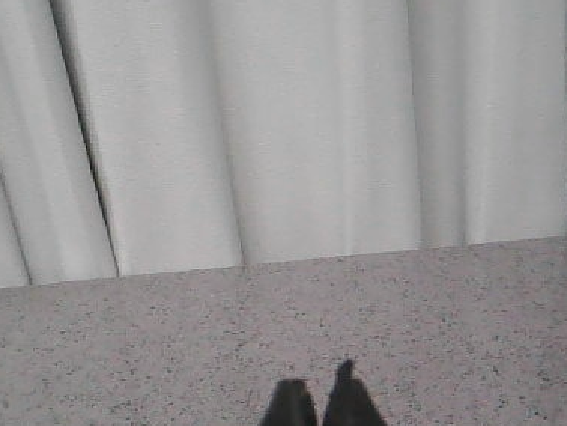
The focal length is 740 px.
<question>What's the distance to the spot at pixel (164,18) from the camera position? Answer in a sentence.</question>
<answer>The camera sees the spot at pixel (164,18) at a depth of 56.1 cm.</answer>
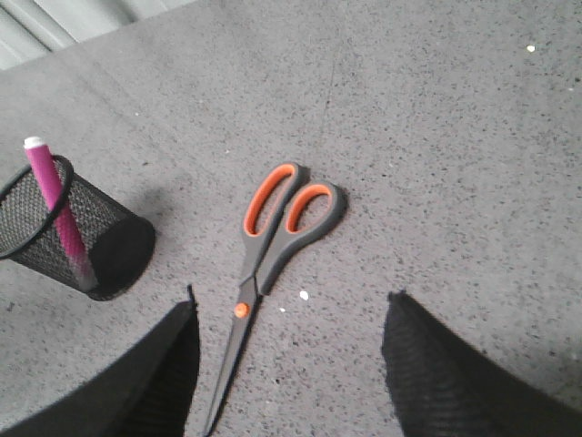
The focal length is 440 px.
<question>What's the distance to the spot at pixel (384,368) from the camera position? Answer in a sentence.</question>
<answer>The camera sees the spot at pixel (384,368) at a depth of 24.9 cm.</answer>
